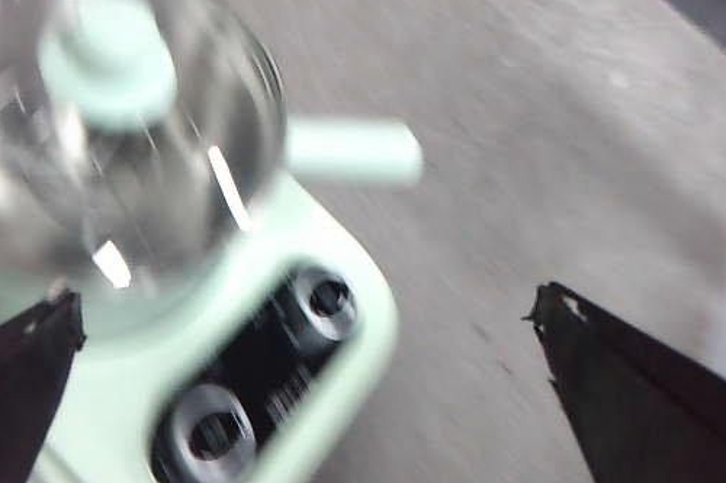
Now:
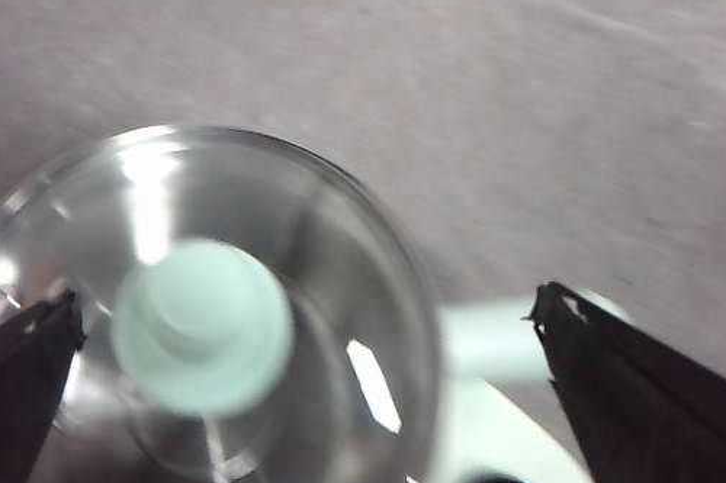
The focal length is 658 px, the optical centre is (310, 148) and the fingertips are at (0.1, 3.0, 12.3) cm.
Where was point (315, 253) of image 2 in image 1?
[198, 76]
